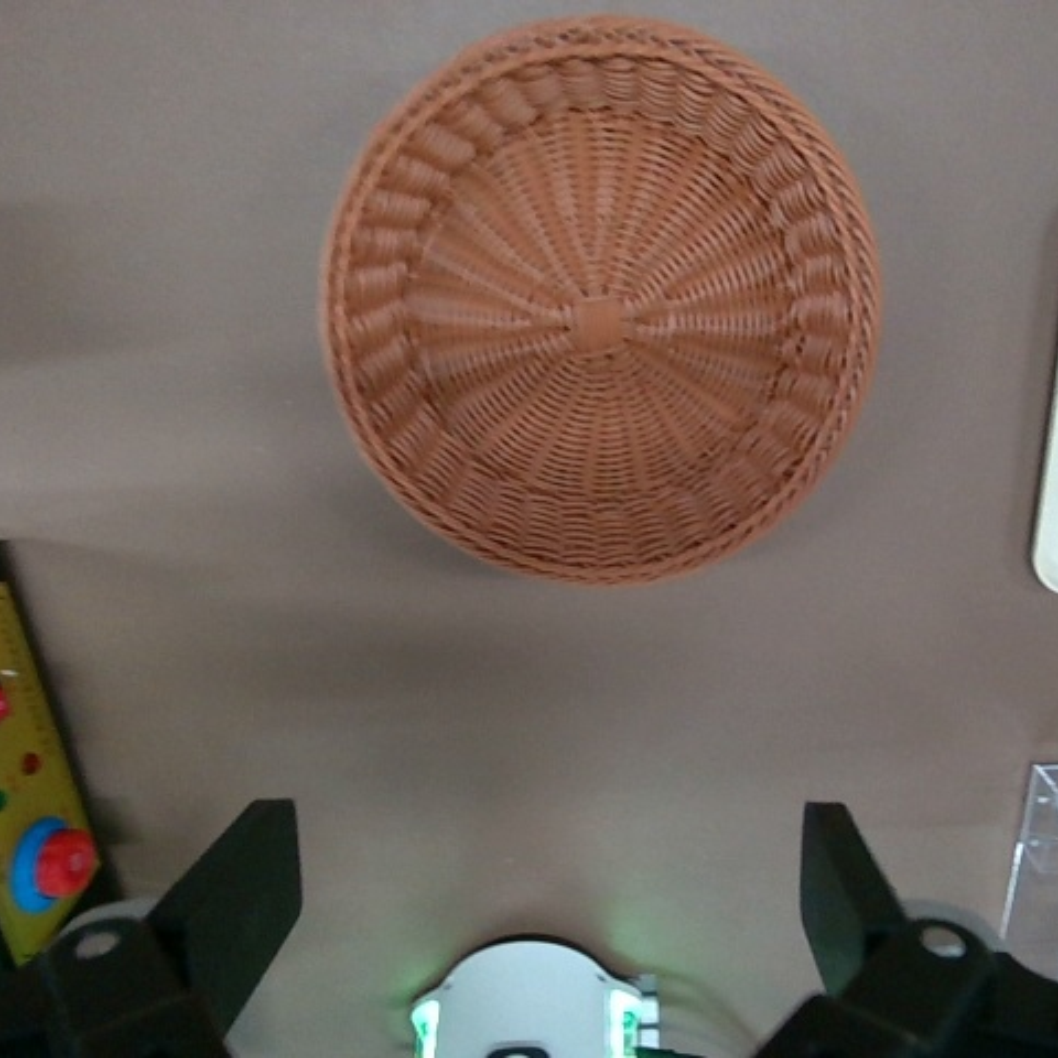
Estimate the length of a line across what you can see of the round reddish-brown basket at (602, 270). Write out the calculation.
Real size ≈ 28.6 cm
Edge pixels: (322, 300), (878, 300)
Size in the image = 878 - 322 = 556 px
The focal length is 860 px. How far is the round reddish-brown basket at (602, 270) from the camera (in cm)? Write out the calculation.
Depth = focal length × real size / size in the image = 860 × 28.6 / 556 = 44.2 cm
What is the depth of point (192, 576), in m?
0.552
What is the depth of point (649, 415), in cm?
51.1
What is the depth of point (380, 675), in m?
0.588
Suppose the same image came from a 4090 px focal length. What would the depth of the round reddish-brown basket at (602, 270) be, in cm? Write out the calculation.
Depth = focal length × real size / size in the image = 4090 × 28.6 / 556 = 210.4 cm
